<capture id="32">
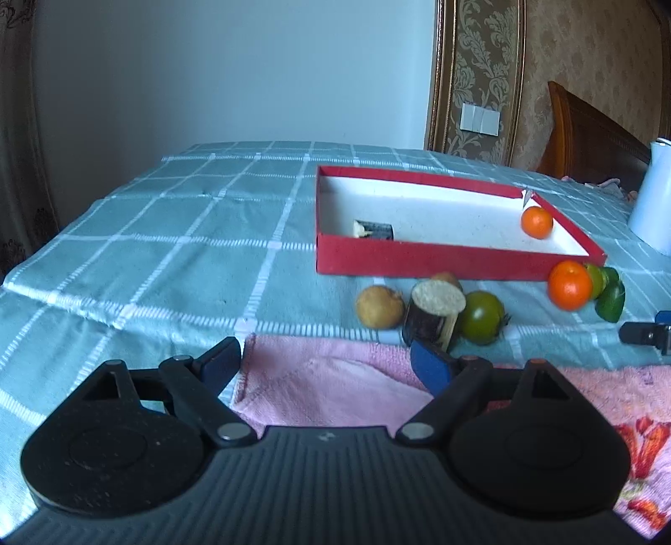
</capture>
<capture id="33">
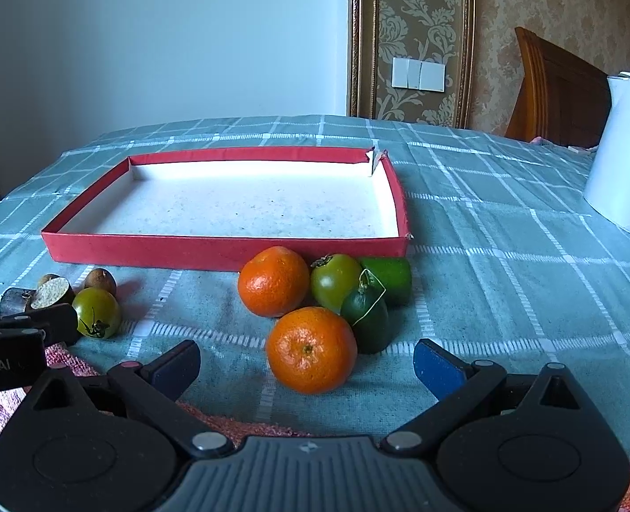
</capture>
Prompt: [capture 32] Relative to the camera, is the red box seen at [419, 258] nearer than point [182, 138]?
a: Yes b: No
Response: a

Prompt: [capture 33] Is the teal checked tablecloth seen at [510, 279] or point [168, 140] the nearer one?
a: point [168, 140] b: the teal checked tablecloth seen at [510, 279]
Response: b

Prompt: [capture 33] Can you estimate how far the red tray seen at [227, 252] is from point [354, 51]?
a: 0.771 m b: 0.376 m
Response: a

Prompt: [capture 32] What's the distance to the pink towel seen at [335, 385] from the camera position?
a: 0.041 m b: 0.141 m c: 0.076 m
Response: b

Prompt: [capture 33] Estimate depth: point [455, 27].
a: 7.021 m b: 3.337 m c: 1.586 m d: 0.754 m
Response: d

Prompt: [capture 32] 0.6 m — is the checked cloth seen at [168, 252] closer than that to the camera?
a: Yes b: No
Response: a

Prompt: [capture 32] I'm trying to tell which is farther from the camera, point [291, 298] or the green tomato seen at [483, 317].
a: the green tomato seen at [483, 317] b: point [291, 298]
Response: b

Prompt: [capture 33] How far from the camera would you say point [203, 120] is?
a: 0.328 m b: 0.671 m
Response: b

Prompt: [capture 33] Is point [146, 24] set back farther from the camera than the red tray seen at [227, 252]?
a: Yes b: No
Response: a

